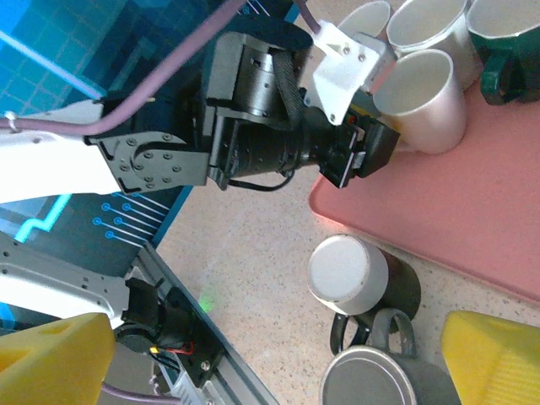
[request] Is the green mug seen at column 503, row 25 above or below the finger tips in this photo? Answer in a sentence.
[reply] In the photo, the green mug seen at column 503, row 25 is above the finger tips.
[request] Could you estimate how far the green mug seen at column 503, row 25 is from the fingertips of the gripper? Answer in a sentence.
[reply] The fingertips are 13.8 inches from the green mug seen at column 503, row 25.
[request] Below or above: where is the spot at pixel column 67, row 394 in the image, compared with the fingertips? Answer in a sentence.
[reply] In the image, the spot at pixel column 67, row 394 is below the fingertips.
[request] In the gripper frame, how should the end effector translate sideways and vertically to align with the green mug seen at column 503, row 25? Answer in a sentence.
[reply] It's 8.1 inches right and 3.4 inches up in the gripper's frame.
